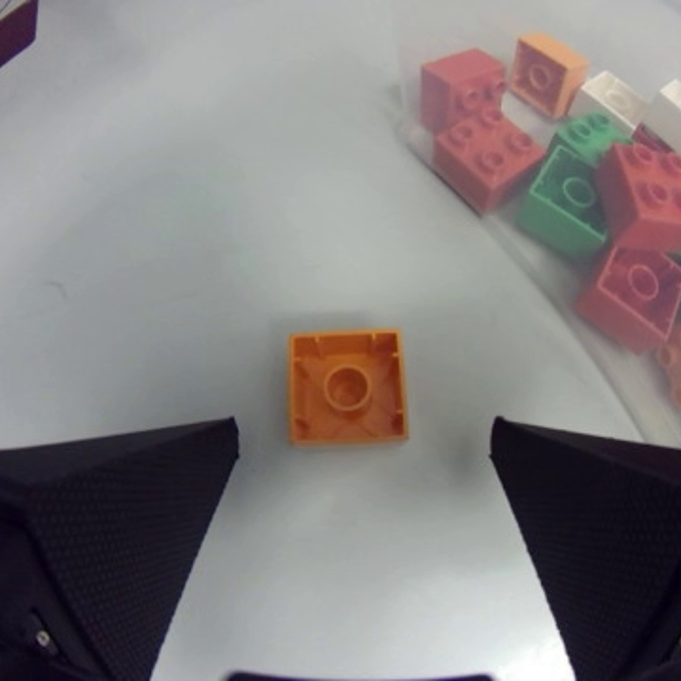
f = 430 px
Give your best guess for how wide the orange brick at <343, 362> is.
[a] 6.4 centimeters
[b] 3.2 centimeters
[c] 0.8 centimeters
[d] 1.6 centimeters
b
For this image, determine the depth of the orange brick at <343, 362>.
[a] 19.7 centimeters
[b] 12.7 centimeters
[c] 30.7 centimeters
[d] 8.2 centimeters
b
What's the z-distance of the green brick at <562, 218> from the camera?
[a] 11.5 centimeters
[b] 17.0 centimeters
a
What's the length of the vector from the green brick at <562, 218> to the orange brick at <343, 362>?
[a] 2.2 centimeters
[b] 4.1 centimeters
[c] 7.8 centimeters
c
